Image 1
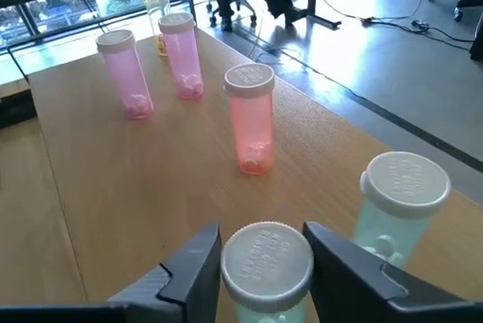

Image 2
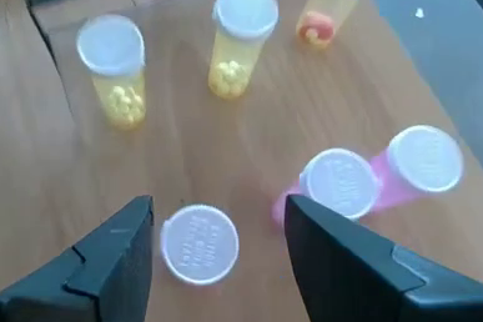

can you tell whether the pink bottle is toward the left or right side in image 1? left
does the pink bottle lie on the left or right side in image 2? right
